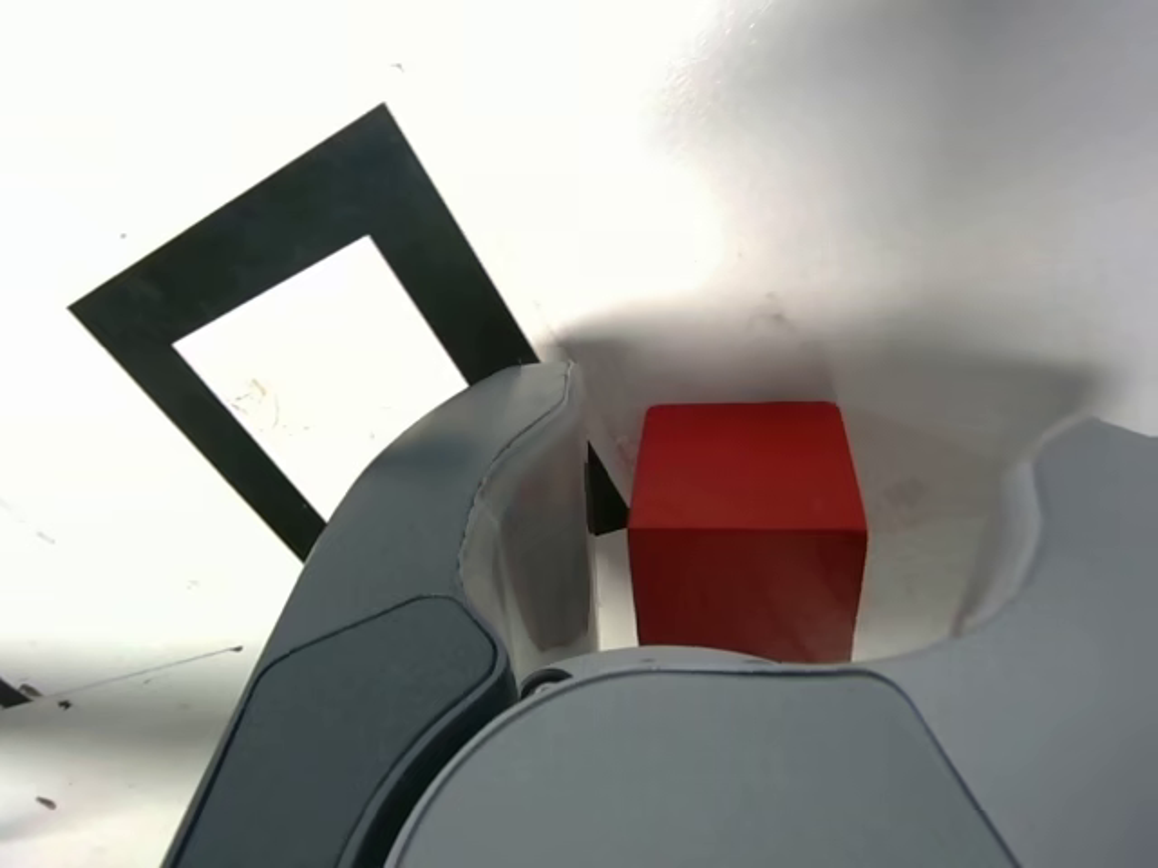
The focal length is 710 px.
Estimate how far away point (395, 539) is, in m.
0.086
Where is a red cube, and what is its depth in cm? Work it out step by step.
Pixel: (746, 528)
Edge pixels: (628, 532), (865, 532)
Size in pixels = 865 − 628 = 237 px
Actual size ≈ 3.9 cm
Depth = focal length × actual size ÷ size in pixels = 710 × 3.9 ÷ 237 = 11.7 cm
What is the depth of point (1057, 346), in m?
0.131
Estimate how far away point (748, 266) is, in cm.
13.3
